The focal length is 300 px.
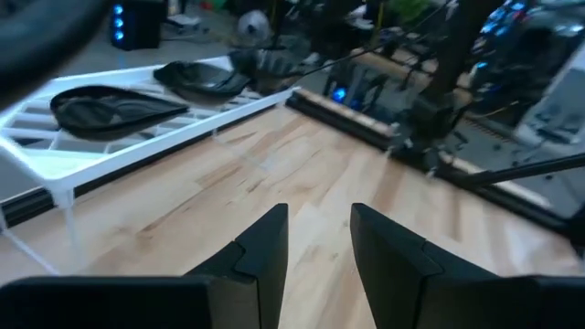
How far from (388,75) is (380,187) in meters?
1.377

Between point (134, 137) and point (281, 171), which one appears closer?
point (134, 137)

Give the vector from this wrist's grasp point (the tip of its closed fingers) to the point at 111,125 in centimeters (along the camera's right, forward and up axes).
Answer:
(-15.3, 12.0, 5.2)

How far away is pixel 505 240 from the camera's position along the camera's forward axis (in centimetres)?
54.3

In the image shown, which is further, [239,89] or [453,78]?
[453,78]

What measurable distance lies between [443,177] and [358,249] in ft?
2.194

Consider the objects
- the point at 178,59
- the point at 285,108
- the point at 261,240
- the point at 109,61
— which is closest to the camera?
the point at 261,240

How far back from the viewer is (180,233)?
379 millimetres

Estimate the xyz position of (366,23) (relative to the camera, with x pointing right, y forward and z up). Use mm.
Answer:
(887, 3640, 1787)

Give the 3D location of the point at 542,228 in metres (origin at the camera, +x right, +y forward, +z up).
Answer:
(0.521, 0.615, -0.129)

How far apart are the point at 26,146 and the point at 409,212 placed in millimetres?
524

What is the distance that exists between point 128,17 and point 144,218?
3.353m

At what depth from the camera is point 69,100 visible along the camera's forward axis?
0.234 m

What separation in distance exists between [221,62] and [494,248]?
0.562 metres

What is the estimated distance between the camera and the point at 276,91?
1.404 feet

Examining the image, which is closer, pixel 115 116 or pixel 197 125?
pixel 115 116

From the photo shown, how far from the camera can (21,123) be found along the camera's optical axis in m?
0.226

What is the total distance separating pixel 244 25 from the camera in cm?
399.5

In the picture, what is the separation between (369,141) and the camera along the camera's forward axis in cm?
72.7

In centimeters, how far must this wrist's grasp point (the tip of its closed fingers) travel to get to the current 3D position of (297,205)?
36.5

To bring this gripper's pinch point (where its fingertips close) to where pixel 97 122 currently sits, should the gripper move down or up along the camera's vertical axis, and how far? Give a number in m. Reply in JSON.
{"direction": "up", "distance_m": 0.055}

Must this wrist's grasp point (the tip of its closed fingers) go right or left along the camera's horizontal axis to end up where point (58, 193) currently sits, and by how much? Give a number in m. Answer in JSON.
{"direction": "left", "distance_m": 0.167}

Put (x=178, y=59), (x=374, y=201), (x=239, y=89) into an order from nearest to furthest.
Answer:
(x=239, y=89), (x=374, y=201), (x=178, y=59)

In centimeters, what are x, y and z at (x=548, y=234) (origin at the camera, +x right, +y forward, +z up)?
(52.5, 60.4, -13.8)

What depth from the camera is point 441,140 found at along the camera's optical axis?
2.218ft

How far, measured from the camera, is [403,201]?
1.845 ft
